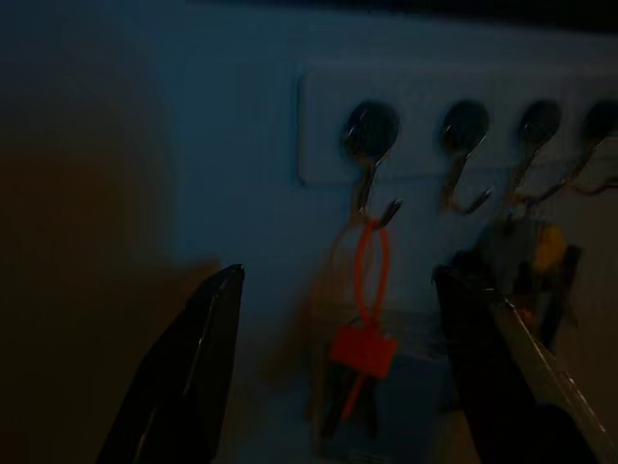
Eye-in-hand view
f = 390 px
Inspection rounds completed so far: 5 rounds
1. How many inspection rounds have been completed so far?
5 rounds
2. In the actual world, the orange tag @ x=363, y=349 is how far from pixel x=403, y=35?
about 10.5 cm
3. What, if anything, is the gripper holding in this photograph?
The gripper does not appear to be holding anything.
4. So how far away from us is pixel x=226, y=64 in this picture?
about 10.6 cm
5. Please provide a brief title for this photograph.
Red Tag Hanging in Dim Light
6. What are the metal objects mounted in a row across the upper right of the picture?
Hooks
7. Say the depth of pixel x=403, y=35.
about 12.3 cm
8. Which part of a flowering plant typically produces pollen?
The anther
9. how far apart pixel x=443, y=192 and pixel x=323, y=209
about 5.2 cm
